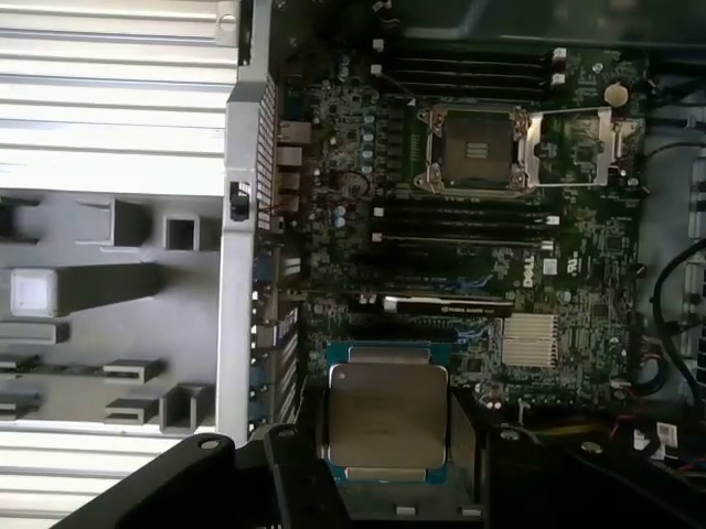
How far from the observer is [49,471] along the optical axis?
1.333 feet

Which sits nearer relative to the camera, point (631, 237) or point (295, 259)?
point (295, 259)

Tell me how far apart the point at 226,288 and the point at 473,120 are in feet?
0.845

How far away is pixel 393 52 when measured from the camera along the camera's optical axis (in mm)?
361

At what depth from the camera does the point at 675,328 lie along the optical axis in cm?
37.1

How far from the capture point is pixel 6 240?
0.381 meters

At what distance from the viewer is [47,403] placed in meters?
0.393

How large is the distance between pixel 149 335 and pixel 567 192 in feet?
1.271

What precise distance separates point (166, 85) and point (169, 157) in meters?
0.064

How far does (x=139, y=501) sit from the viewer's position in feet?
0.261

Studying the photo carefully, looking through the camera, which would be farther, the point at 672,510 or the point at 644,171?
the point at 644,171

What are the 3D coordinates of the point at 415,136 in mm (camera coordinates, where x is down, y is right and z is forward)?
(-113, 52, 367)

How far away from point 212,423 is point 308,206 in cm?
20.8

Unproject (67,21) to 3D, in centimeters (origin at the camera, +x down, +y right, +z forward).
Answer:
(-22.3, -25.7, 38.7)

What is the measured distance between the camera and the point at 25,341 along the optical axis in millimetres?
383

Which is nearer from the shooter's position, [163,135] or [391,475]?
[391,475]

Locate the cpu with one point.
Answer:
[387, 414]

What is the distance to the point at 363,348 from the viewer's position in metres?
0.160
